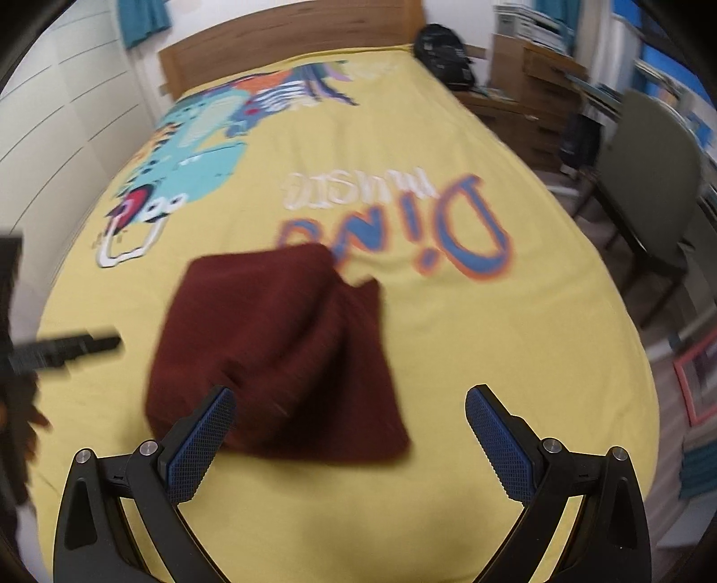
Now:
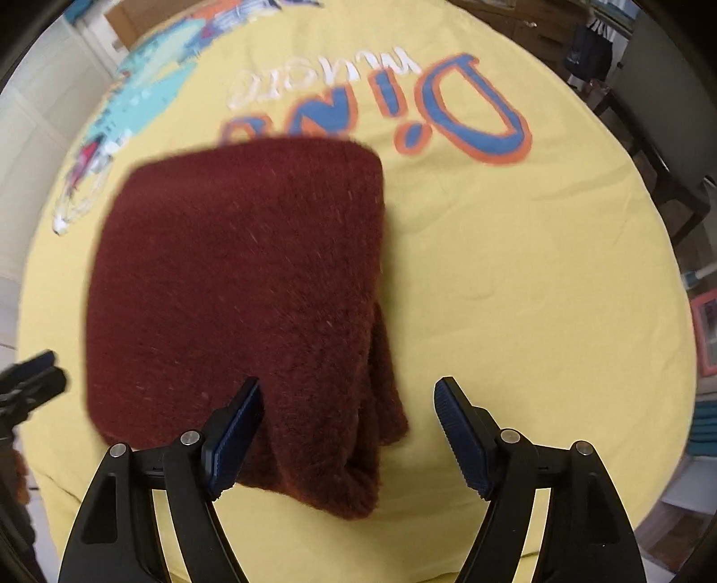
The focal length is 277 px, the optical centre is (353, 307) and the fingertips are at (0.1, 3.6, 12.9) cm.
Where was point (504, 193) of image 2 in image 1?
[488, 303]
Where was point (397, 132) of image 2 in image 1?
[416, 255]
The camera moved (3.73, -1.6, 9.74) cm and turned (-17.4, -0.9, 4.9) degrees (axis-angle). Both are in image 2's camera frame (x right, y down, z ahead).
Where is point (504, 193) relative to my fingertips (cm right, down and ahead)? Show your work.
Match in image 1: (488, 303)
Lens distortion: too large to triangulate
Estimated depth: about 19.6 cm
Right of the camera: about 12.9 cm
Down from the camera: about -9.6 cm
Offset = (right, down, depth) - fingertips = (12.9, -9.6, 19.6) - (0.1, 3.6, 12.9) = (12.8, -13.2, 6.7) cm
Is that point where the fingertips would close? no
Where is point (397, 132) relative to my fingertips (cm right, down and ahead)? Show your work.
Match in image 1: (416, 255)
Lens distortion: too large to triangulate
Estimated depth: about 21.5 cm
Right of the camera: about 4.1 cm
Down from the camera: about -16.0 cm
Offset = (right, down, depth) - fingertips = (4.1, -16.0, 21.5) - (0.1, 3.6, 12.9) = (4.0, -19.6, 8.6) cm
Is that point where the fingertips would close? no
